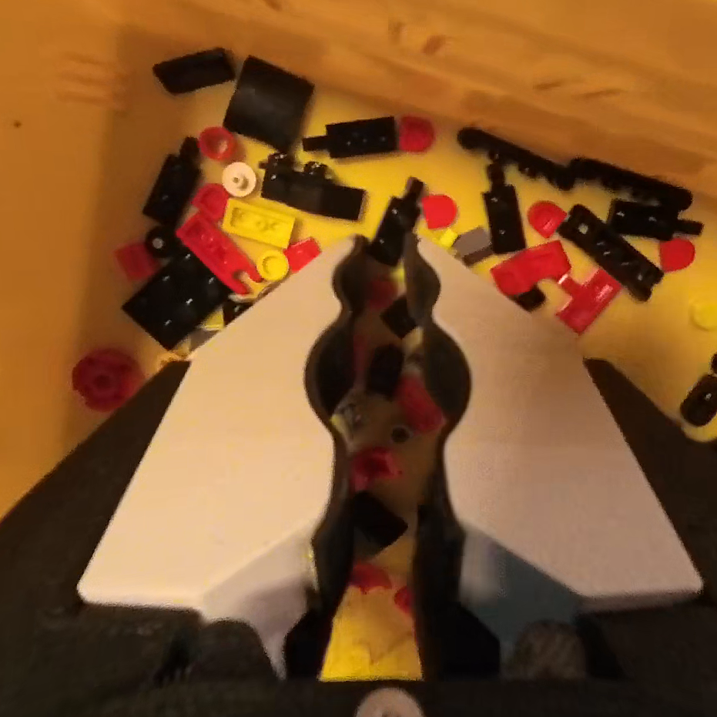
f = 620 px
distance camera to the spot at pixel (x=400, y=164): 15 centimeters
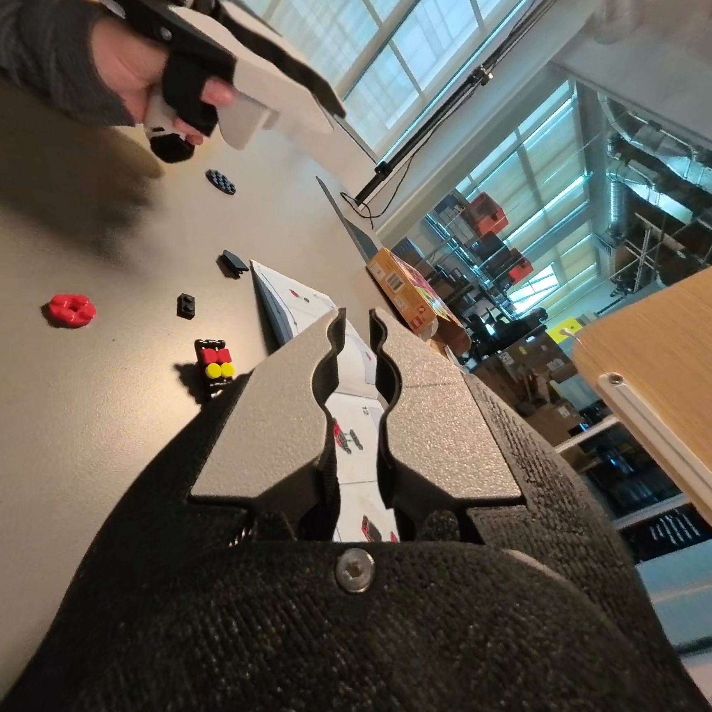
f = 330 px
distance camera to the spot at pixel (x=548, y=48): 268 centimeters
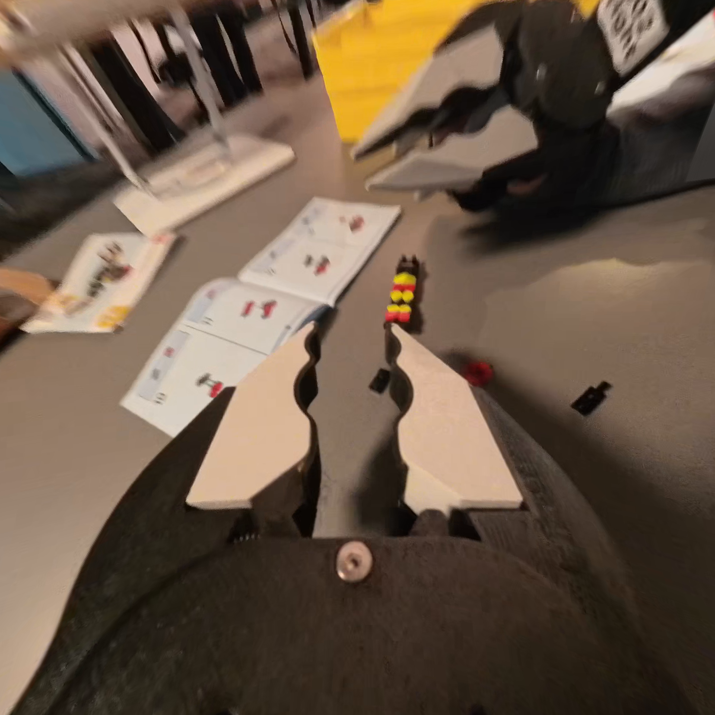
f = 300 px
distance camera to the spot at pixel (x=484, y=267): 23 centimeters
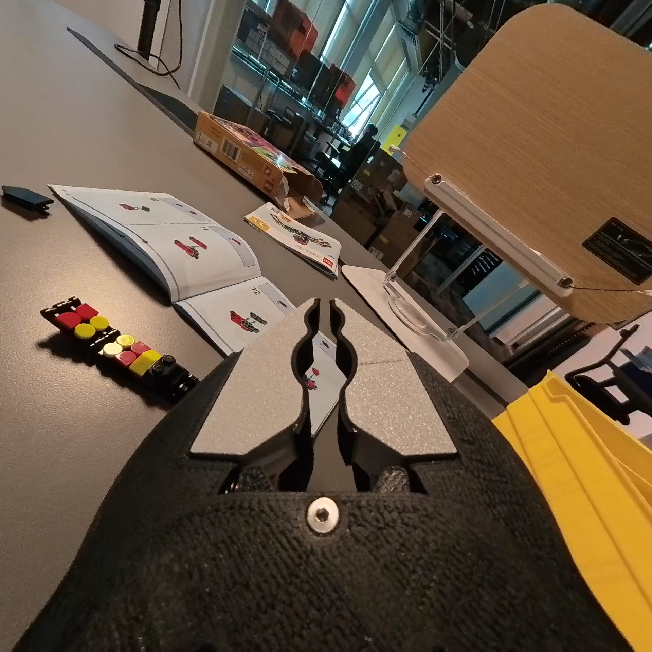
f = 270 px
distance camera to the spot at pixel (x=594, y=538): 16 centimeters
